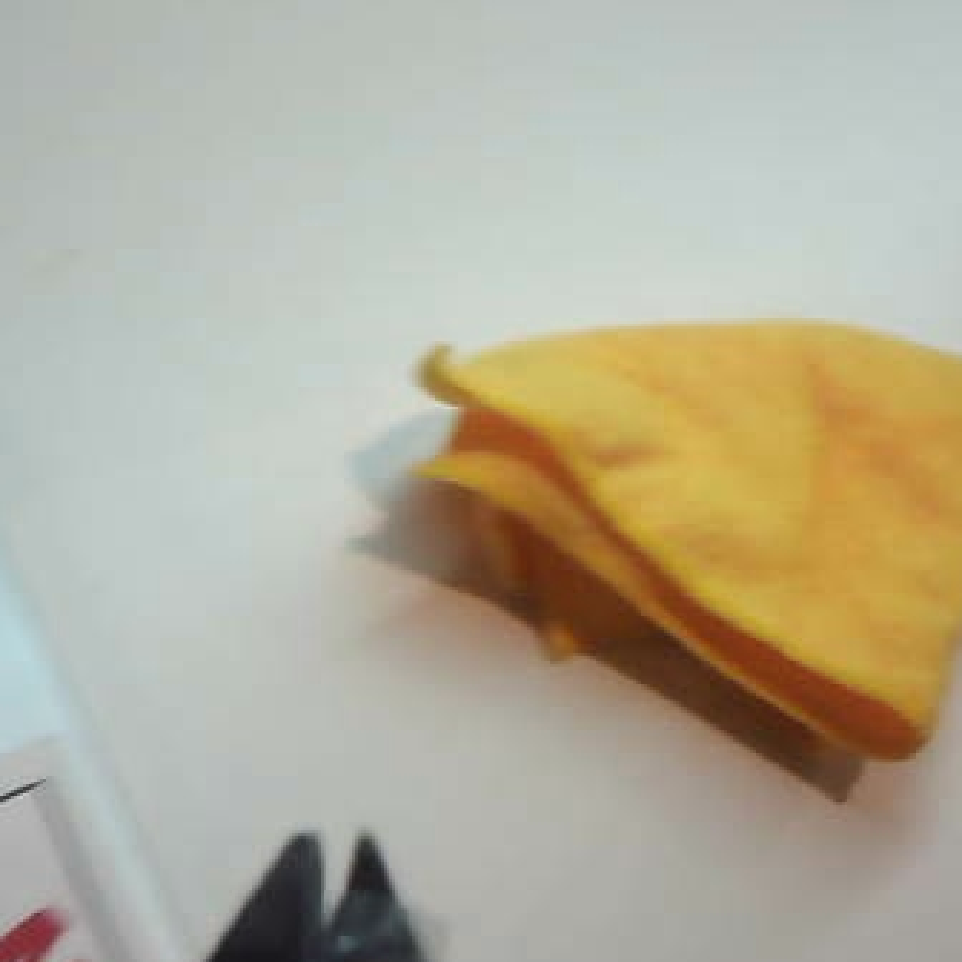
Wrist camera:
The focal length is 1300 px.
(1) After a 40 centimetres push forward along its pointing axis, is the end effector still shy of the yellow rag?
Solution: no
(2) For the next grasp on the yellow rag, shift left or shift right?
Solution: right
